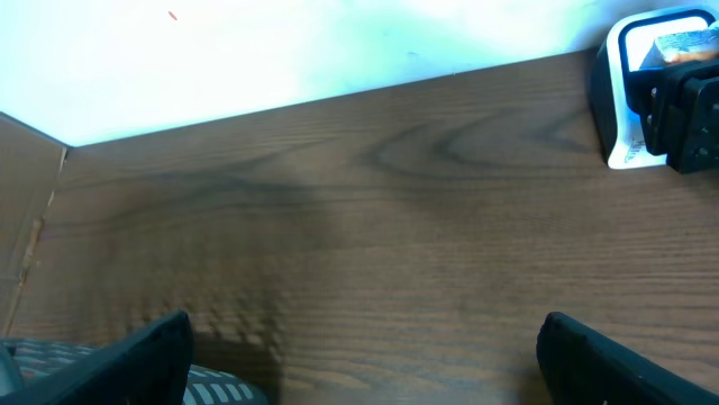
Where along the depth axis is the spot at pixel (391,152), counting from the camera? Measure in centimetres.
approximately 44.0 cm
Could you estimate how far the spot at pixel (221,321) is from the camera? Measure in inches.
approximately 16.6 in
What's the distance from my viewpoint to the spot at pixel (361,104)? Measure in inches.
approximately 18.8 in
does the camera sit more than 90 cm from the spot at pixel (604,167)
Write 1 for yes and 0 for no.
0
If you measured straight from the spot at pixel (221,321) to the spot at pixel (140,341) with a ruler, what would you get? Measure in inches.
approximately 14.8 in
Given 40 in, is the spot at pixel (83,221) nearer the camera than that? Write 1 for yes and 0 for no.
1
